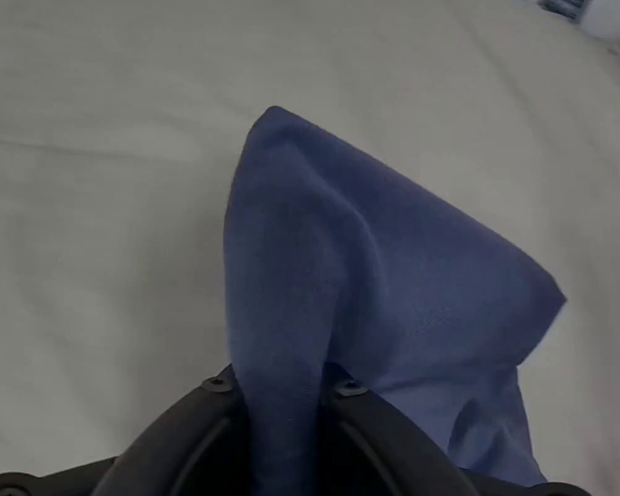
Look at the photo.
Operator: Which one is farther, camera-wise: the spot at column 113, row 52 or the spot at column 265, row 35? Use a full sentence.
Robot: From the camera's viewpoint, the farther of the spot at column 113, row 52 and the spot at column 265, row 35 is the spot at column 265, row 35.
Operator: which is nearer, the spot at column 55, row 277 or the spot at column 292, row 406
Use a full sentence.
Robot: Measured from the camera, the closer of the spot at column 55, row 277 and the spot at column 292, row 406 is the spot at column 292, row 406.
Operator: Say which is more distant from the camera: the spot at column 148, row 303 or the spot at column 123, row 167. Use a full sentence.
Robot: Comparing how far the spot at column 148, row 303 and the spot at column 123, row 167 are from the camera, the farther is the spot at column 123, row 167.
